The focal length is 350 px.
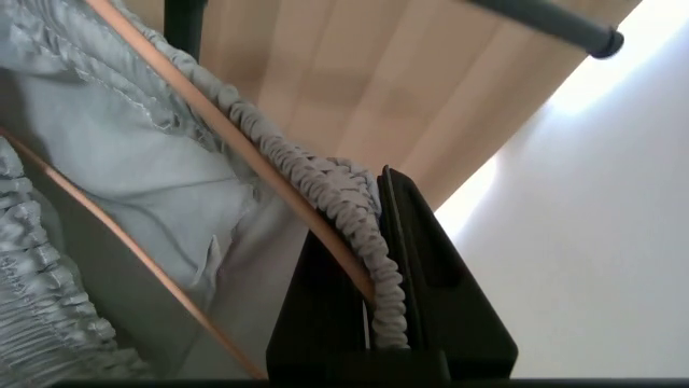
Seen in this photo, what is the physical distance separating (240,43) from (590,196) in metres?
0.721

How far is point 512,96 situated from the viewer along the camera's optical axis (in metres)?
0.765

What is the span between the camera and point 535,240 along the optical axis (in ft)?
2.599

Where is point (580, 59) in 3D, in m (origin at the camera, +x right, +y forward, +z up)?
(0.493, 0.700, 0.275)

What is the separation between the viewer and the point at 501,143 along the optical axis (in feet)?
2.955

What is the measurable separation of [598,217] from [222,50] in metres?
0.760

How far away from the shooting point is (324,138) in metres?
0.776

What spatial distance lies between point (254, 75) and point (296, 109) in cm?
11.7

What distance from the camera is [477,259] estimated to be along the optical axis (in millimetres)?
932

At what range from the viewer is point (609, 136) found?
673 mm

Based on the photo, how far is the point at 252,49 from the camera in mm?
538

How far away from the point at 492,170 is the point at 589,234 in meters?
0.272

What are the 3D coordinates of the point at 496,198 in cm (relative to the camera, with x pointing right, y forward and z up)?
(40.1, 88.6, -1.2)

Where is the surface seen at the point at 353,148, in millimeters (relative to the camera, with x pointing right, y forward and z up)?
(31, 828, 110)

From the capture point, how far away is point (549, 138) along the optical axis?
77.3cm

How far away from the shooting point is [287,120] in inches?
27.41
